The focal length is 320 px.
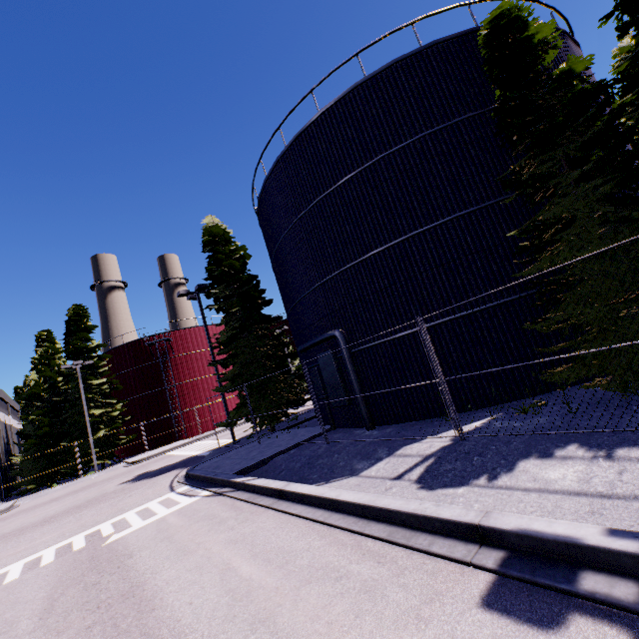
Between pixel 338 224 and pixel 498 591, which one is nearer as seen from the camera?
pixel 498 591

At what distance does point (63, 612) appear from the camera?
222 inches

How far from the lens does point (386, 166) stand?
11.3 m

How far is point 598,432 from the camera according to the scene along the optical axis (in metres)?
5.86

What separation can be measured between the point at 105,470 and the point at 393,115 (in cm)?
3410

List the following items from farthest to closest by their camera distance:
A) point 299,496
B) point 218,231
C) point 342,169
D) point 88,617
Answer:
point 218,231 → point 342,169 → point 299,496 → point 88,617

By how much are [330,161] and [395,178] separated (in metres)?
2.84

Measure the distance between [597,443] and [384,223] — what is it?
8454mm

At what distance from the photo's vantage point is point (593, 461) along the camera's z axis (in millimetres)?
5164

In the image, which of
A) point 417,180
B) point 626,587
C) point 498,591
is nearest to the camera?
point 626,587

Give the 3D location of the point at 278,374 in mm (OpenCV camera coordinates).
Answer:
(-2468, 3301, 19031)

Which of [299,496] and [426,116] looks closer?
[299,496]

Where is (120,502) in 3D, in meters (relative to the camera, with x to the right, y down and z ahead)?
(-8.30, 7.63, 13.31)

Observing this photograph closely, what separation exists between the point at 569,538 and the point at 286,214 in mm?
13988

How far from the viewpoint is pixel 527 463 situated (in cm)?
584

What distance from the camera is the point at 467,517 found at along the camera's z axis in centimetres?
419

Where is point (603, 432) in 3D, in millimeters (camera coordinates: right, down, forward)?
(5154, 2056, 5797)

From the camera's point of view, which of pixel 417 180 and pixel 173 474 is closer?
pixel 417 180

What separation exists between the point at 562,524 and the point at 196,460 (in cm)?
1858

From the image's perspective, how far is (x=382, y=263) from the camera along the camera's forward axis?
11398mm

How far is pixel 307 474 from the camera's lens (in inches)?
389

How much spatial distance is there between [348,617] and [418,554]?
1216 millimetres

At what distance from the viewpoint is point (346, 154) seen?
12.1 m
